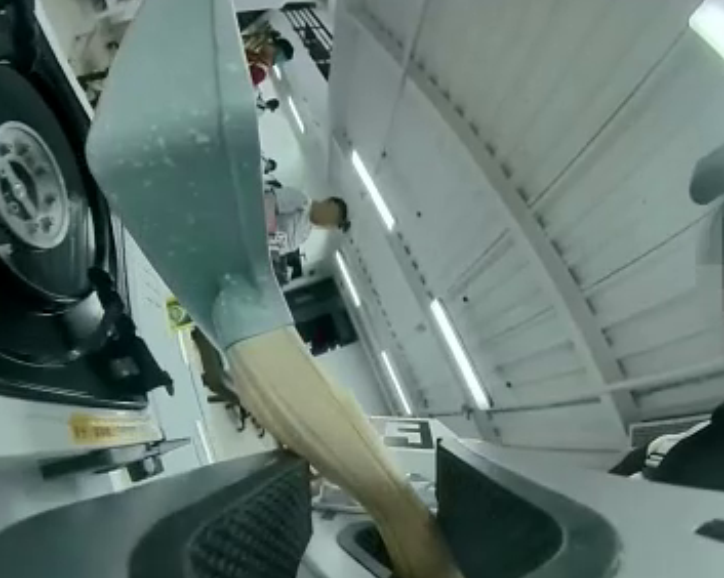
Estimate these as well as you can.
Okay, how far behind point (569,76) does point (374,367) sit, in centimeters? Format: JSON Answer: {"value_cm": 351}
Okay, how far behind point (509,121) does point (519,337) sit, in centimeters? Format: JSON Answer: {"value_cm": 66}
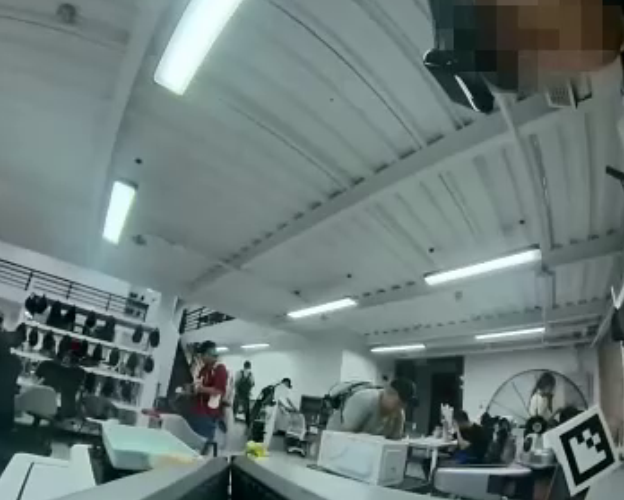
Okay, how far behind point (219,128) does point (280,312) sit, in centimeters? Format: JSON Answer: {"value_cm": 287}
